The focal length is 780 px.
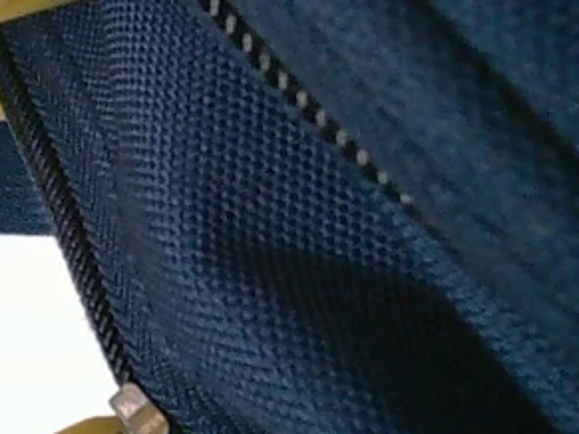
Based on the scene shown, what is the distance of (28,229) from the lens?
0.483 ft

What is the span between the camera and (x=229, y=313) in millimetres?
61

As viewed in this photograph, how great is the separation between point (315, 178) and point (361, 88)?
0.42 inches

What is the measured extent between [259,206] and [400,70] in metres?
0.018

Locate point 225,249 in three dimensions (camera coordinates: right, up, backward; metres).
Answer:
(-0.005, -0.003, -0.062)

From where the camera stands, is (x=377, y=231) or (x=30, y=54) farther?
(x=30, y=54)

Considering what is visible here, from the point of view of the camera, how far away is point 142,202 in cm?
6.6

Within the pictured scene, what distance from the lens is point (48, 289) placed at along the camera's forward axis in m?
0.147

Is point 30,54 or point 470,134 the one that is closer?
point 470,134

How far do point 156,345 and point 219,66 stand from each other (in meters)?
0.025

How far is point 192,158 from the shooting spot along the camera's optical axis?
2.49 inches

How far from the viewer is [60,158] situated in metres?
0.079

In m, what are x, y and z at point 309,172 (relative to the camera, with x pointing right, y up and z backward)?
(0.001, 0.003, -0.061)

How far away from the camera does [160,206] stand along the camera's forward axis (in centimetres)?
6.5

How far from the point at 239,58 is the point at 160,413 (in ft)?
0.105

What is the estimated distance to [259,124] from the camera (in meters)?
0.062

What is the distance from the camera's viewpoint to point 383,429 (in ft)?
0.187

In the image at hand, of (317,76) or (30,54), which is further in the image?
(30,54)

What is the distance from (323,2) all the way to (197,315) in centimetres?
2.6

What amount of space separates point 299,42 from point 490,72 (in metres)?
0.013

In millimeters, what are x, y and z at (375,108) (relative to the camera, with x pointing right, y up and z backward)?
(5, 7, -53)
